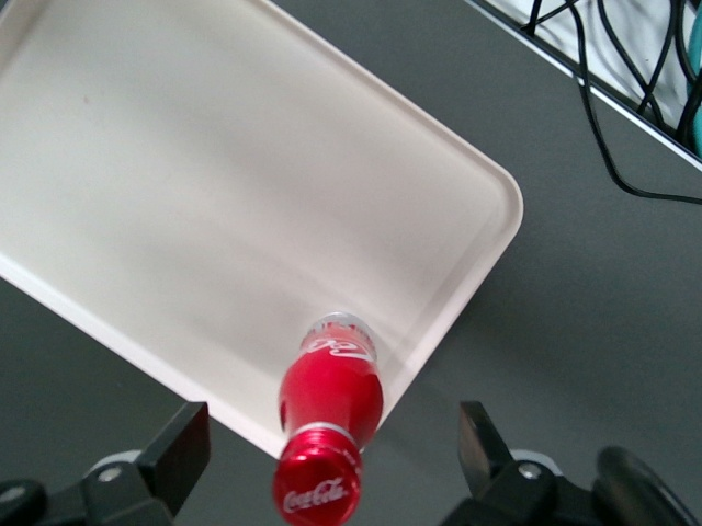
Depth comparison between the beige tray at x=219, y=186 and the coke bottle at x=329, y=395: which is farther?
The beige tray.
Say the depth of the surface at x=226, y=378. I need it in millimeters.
Roughly 314 millimetres.
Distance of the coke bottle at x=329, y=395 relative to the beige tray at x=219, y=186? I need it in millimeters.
Roughly 189 millimetres.
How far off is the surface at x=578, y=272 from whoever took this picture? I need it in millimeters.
Roughly 317 millimetres.
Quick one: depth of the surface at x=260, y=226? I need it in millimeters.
Roughly 309 millimetres.
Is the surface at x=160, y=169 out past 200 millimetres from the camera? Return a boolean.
True
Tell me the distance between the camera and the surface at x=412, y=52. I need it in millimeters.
Roughly 305 millimetres.
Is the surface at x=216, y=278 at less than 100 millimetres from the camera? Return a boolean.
False
